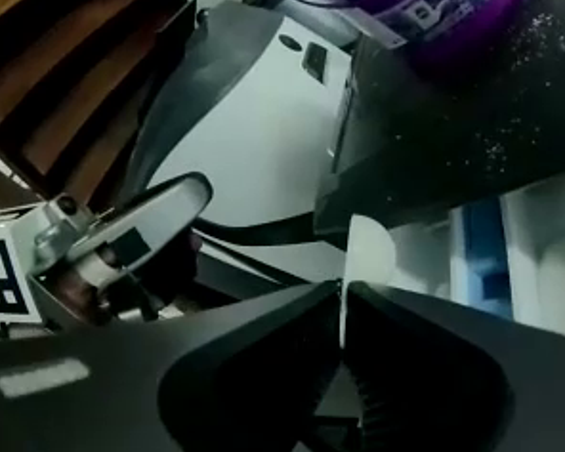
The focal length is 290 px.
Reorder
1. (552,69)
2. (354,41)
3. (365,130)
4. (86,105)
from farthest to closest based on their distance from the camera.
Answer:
(86,105), (354,41), (365,130), (552,69)

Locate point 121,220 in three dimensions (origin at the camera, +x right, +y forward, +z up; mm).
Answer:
(-105, 188, 0)

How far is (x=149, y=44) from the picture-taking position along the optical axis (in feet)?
4.26

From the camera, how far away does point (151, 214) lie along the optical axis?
19.3 centimetres

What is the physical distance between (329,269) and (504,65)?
52.7 cm

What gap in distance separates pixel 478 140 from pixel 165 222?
0.20 metres

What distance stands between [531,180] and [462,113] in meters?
0.06

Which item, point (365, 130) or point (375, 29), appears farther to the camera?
point (365, 130)

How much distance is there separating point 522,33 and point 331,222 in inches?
7.20

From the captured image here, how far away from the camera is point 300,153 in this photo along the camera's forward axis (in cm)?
45.4

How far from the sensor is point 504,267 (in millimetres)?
148

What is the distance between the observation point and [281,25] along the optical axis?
51.5 cm

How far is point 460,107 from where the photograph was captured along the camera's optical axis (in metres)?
0.13

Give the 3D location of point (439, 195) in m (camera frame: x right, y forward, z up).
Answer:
(0.078, 0.130, 0.012)

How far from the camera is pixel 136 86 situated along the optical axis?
1.45 m

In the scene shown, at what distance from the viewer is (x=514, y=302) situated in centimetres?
12.6

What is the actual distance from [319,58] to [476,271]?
1.690 ft

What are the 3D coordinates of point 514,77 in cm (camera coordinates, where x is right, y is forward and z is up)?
(11.6, 10.1, 7.0)

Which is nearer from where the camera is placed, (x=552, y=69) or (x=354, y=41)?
(x=552, y=69)

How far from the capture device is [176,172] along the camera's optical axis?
47.3 centimetres

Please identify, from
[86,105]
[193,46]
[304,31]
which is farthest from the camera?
[86,105]

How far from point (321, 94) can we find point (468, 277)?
409 millimetres

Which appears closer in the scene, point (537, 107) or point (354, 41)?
point (537, 107)
